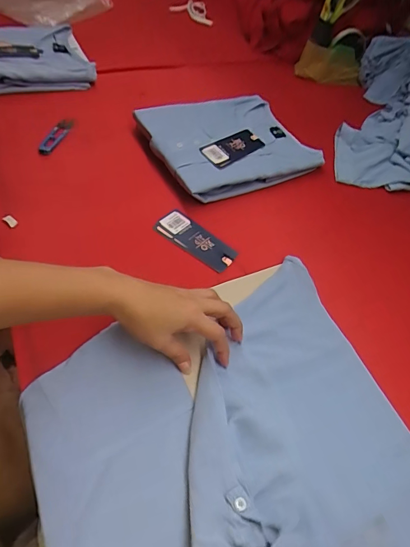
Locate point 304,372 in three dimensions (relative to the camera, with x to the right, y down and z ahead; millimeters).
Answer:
(112, 111, 441)

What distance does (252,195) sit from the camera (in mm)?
618

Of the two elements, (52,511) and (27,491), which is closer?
(52,511)

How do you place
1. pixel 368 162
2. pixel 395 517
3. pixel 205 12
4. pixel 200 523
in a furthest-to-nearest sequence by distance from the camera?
pixel 205 12, pixel 368 162, pixel 395 517, pixel 200 523

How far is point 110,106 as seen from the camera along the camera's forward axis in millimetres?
702

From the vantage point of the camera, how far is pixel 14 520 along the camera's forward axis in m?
0.483

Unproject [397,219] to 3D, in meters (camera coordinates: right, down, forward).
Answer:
(0.317, -0.089, 0.648)

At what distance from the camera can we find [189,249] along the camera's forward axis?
1.790ft

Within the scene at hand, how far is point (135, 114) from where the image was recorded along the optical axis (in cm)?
63.6

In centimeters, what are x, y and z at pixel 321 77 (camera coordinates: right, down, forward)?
(25.8, -43.5, 87.1)

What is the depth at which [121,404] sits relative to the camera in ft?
1.322

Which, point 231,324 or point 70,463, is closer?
point 70,463

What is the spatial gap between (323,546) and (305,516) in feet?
0.087

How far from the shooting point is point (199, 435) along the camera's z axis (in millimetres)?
386

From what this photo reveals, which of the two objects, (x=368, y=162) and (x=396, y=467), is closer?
(x=396, y=467)

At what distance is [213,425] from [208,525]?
0.085 meters

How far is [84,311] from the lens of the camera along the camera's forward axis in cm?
37.4

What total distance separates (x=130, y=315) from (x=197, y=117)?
1.309ft

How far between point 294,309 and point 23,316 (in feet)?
1.012

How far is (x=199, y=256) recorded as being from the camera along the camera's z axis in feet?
1.791

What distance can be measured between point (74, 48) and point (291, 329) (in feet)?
2.412

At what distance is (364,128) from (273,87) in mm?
235

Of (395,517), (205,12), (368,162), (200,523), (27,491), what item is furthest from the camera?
(205,12)
